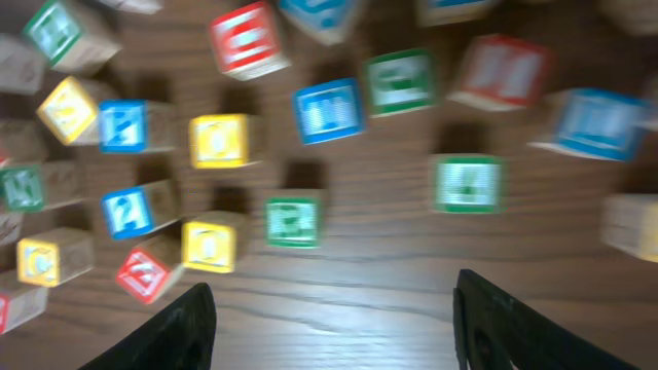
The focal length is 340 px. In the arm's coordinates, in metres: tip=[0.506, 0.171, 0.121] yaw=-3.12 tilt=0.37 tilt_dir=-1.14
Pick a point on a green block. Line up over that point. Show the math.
Green block: pixel (398, 71)
Spot straight below the gripper: (356, 220)
Offset right in the picture ≈ 0.024 m
Offset up in the picture ≈ 0.086 m
Picture right, in the arm's axes = (cos(yaw), sin(yaw)) = (cos(-3.12), sin(-3.12)) = (-1.000, -0.022)
Picture up, in the arm's axes = (-sin(yaw), cos(yaw)) = (0.022, -1.000)
Move = offset right × picture right + offset up × picture up = 0.024 × (-1.000, -0.022) + 0.086 × (0.022, -1.000) = (-0.022, -0.087) m
Target = tip + move = (0.506, 0.171) + (-0.022, -0.087) = (0.484, 0.084) m
Length of the move = √((-0.022)² + (-0.087)²) = 0.090 m
Lined up to begin with (within 0.02 m)? 0.090 ≥ 0.02, so no
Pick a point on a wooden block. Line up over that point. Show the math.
Wooden block: pixel (56, 252)
Spot straight below the gripper: (356, 220)
Offset right in the picture ≈ -0.197 m
Offset up in the picture ≈ -0.024 m
Picture right, in the arm's axes = (cos(yaw), sin(yaw)) = (cos(-3.12), sin(-3.12)) = (-1.000, -0.022)
Picture up, in the arm's axes = (-sin(yaw), cos(yaw)) = (0.022, -1.000)
Move = offset right × picture right + offset up × picture up = -0.197 × (-1.000, -0.022) + (-0.024) × (0.022, -1.000) = (0.196, 0.028) m
Target = tip + move = (0.506, 0.171) + (0.196, 0.028) = (0.702, 0.199) m
Length of the move = √(0.196² + 0.028²) = 0.198 m
Lined up to begin with (within 0.02 m)? 0.198 ≥ 0.02, so no
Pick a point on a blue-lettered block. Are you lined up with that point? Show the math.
Blue-lettered block: pixel (327, 102)
Spot straight below the gripper: (356, 220)
Offset right in the picture ≈ -0.013 m
Offset up in the picture ≈ 0.070 m
Picture right, in the arm's axes = (cos(yaw), sin(yaw)) = (cos(-3.12), sin(-3.12)) = (-1.000, -0.022)
Picture up, in the arm's axes = (-sin(yaw), cos(yaw)) = (0.022, -1.000)
Move = offset right × picture right + offset up × picture up = -0.013 × (-1.000, -0.022) + 0.070 × (0.022, -1.000) = (0.015, -0.070) m
Target = tip + move = (0.506, 0.171) + (0.015, -0.070) = (0.521, 0.101) m
Length of the move = √(0.015² + (-0.070)²) = 0.072 m
Lined up (within 0.02 m)? 0.072 ≥ 0.02, so no
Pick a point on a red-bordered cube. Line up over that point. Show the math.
Red-bordered cube: pixel (506, 65)
Spot straight below the gripper: (356, 220)
Offset right in the picture ≈ 0.076 m
Offset up in the picture ≈ 0.087 m
Picture right, in the arm's axes = (cos(yaw), sin(yaw)) = (cos(-3.12), sin(-3.12)) = (-1.000, -0.022)
Picture up, in the arm's axes = (-sin(yaw), cos(yaw)) = (0.022, -1.000)
Move = offset right × picture right + offset up × picture up = 0.076 × (-1.000, -0.022) + 0.087 × (0.022, -1.000) = (-0.074, -0.089) m
Target = tip + move = (0.506, 0.171) + (-0.074, -0.089) = (0.432, 0.082) m
Length of the move = √((-0.074)² + (-0.089)²) = 0.116 m
Lined up to begin with (within 0.02 m)? 0.116 ≥ 0.02, so no
